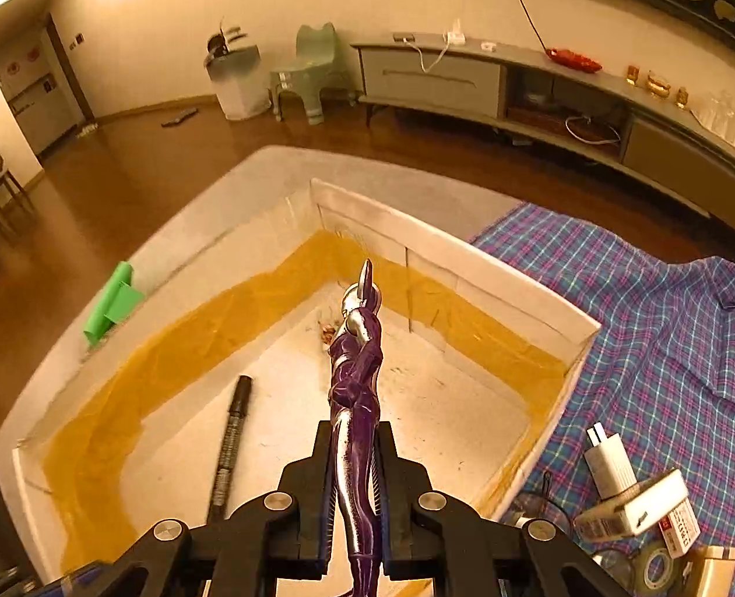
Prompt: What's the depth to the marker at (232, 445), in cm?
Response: 24.5 centimeters

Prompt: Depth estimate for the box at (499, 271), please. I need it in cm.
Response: 18.4 centimeters

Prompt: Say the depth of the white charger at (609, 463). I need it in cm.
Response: 19.1 centimeters

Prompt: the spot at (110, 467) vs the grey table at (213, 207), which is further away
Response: The grey table at (213, 207)

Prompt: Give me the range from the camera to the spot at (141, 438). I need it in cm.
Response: 23.5 centimeters

